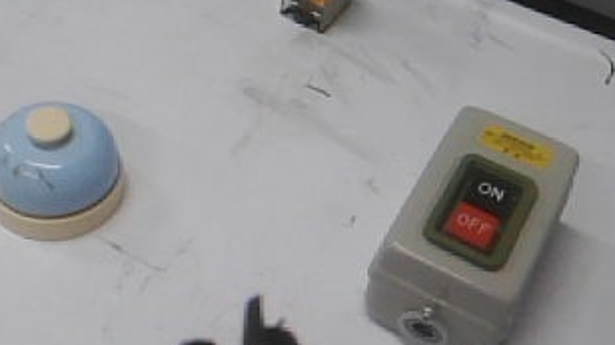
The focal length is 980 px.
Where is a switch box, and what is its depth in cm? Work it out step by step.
Position in the image: (460, 252)
Opposite edges: (401, 208), (535, 266)
Size in the image = √((535 - 401)² + (266 - 208)²) = 146 px
Real size ≈ 5.5 cm
Depth = focal length · real size / size in the image = 980 · 5.5 / 146 = 36.9 cm
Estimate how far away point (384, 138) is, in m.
0.489
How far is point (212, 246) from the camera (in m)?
0.436
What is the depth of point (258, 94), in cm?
50.3
